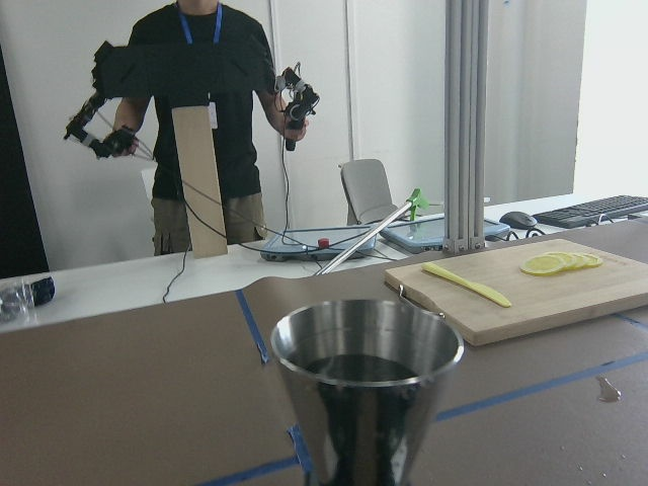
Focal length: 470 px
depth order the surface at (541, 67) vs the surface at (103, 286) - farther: surface at (541, 67)
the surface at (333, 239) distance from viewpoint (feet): 4.1
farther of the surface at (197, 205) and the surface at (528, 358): surface at (197, 205)
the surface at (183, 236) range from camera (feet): 5.3
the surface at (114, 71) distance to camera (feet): 3.7
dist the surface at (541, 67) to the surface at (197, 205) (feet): 6.8
